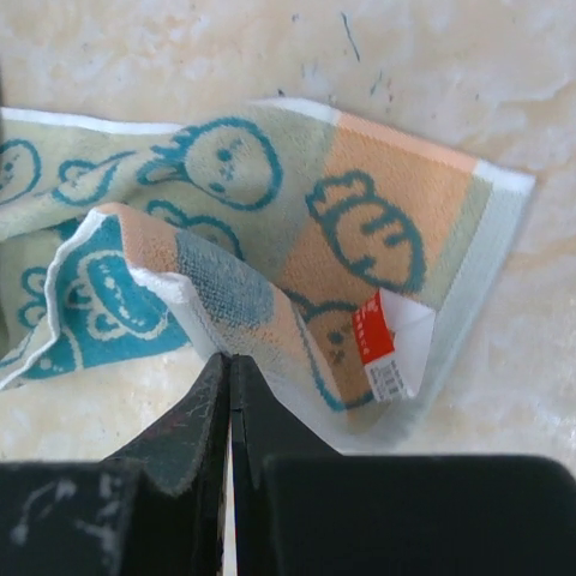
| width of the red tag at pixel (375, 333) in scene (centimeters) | 3.1 |
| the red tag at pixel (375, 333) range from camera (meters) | 0.219 |
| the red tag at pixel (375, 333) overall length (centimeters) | 4.6 |
